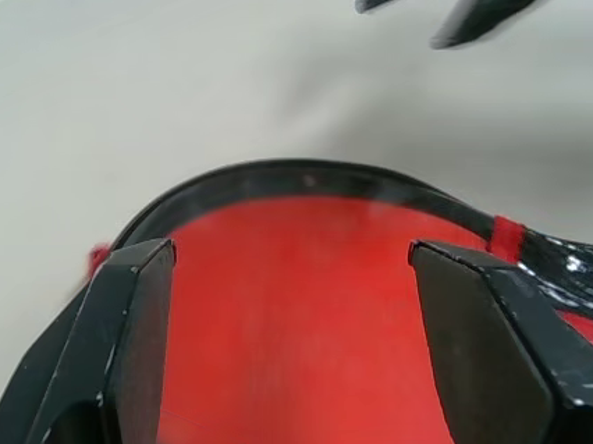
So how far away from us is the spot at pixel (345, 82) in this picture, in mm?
Seen from the camera, the spot at pixel (345, 82) lies at a depth of 398 millimetres.
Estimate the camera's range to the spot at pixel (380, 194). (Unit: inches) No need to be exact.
The spot at pixel (380, 194) sits 10 inches from the camera.
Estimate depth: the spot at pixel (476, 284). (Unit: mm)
The camera sees the spot at pixel (476, 284) at a depth of 80 millimetres.
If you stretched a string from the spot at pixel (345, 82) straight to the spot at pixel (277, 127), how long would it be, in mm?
The segment joining the spot at pixel (345, 82) and the spot at pixel (277, 127) has a length of 73 millimetres.
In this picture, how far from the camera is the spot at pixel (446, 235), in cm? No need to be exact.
The estimated depth of the spot at pixel (446, 235) from the camera is 25 centimetres.
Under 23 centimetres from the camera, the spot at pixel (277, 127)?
nope
